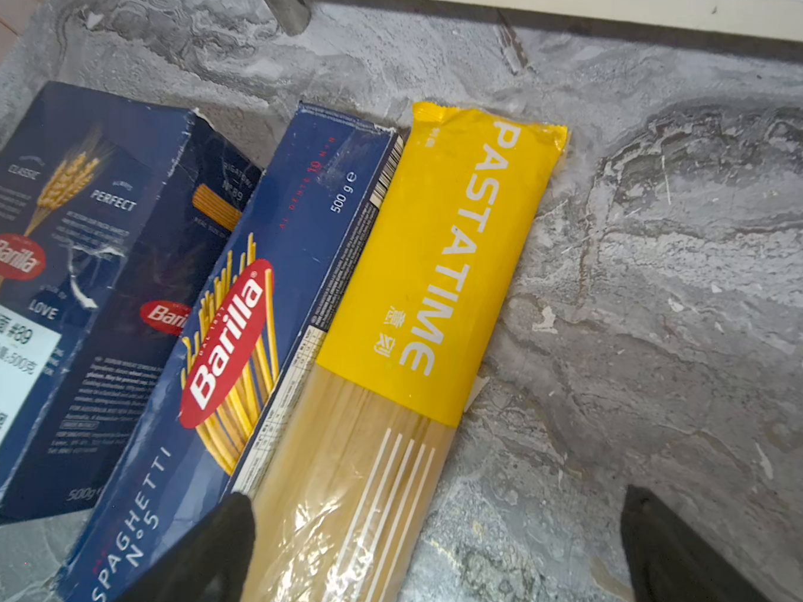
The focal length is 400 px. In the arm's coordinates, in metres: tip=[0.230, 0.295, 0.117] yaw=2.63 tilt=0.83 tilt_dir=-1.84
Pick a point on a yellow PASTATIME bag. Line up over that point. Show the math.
Yellow PASTATIME bag: pixel (432, 259)
Going straight down, the gripper lands at: (495, 477)
Error right in the picture ≈ -0.023 m
Error up in the picture ≈ 0.095 m
Picture right, in the arm's axes = (cos(yaw), sin(yaw)) = (cos(2.63), sin(2.63)) = (-0.872, 0.490)
Picture up, in the arm's axes = (-sin(yaw), cos(yaw)) = (-0.490, -0.872)
Move = error right × picture right + error up × picture up = -0.023 × (-0.872, 0.490) + 0.095 × (-0.490, -0.872) = (-0.026, -0.094) m
Goal = tip + move = (0.230, 0.295) + (-0.026, -0.094) = (0.204, 0.201) m
Length of the move = √((-0.026)² + (-0.094)²) = 0.098 m
Lined up before moving (within 0.02 m)? 0.098 ≥ 0.02, so no
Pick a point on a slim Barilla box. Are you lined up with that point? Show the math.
Slim Barilla box: pixel (260, 307)
Going straight down, the gripper lands at: (495, 477)
Error right in the picture ≈ -0.108 m
Error up in the picture ≈ 0.074 m
Picture right, in the arm's axes = (cos(yaw), sin(yaw)) = (cos(2.63), sin(2.63)) = (-0.872, 0.490)
Picture up, in the arm's axes = (-sin(yaw), cos(yaw)) = (-0.490, -0.872)
Move = error right × picture right + error up × picture up = -0.108 × (-0.872, 0.490) + 0.074 × (-0.490, -0.872) = (0.058, -0.117) m
Goal = tip + move = (0.230, 0.295) + (0.058, -0.117) = (0.288, 0.178) m
Length of the move = √(0.058² + (-0.117)²) = 0.131 m
Lined up (within 0.02 m)? 0.131 ≥ 0.02, so no
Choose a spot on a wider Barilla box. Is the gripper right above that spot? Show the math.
Wider Barilla box: pixel (58, 259)
Going straight down, the gripper lands at: (495, 477)
Error right in the picture ≈ -0.201 m
Error up in the picture ≈ 0.093 m
Picture right, in the arm's axes = (cos(yaw), sin(yaw)) = (cos(2.63), sin(2.63)) = (-0.872, 0.490)
Picture up, in the arm's axes = (-sin(yaw), cos(yaw)) = (-0.490, -0.872)
Move = error right × picture right + error up × picture up = -0.201 × (-0.872, 0.490) + 0.093 × (-0.490, -0.872) = (0.130, -0.180) m
Goal = tip + move = (0.230, 0.295) + (0.130, -0.180) = (0.360, 0.115) m
Length of the move = √(0.130² + (-0.180)²) = 0.222 m
Lined up (within 0.02 m)? 0.222 ≥ 0.02, so no
